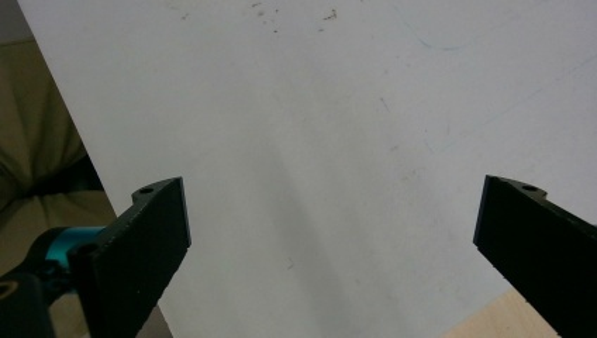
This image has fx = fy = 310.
Q1. how far away is the white sheet located at 317,127 from the camera in this shot
In centimeters, please. Answer in JSON.
A1. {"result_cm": 25.9}

Q2. Give the depth of pixel 145,296 relative to the camera. In centimeters, please. Answer in JSON.
A2. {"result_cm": 7.3}

Q3. What's the z-distance of pixel 155,47 from the camera (centimeters)? Answer in JSON.
A3. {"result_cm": 26.6}

Q4. Please compute the straight-line distance between the white sheet located at 317,127 and pixel 466,152. In centimeters, please. Answer in JSON.
A4. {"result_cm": 13.1}

Q5. How far into the scene is pixel 78,20, counting from the camera (centimeters)? Answer in JSON.
A5. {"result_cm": 26.8}

Q6. What distance is pixel 466,152 from the camera at (centimeters)? Answer in JSON.
A6. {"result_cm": 26.2}

Q7. Say how far pixel 425,49 is from pixel 155,47. In centimeters, please. Answer in JSON.
A7. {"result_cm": 24.3}

